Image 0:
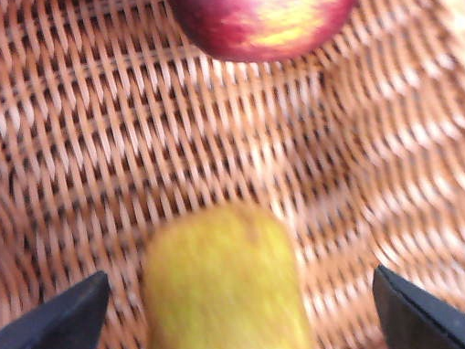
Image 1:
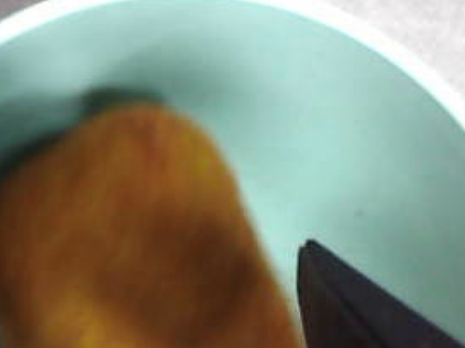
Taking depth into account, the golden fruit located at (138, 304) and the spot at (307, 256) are 3 centimeters apart.
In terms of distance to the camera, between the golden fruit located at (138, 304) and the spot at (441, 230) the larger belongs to the spot at (441, 230).
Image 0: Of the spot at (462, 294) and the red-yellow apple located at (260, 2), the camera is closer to the red-yellow apple located at (260, 2).
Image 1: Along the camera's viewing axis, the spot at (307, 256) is 12 centimeters out.
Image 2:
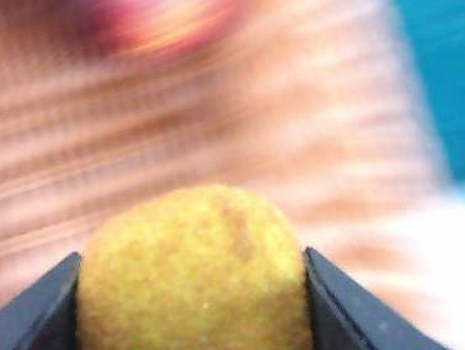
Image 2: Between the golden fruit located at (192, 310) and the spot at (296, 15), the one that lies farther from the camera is the spot at (296, 15).
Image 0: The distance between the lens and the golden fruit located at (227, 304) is 12 centimeters.
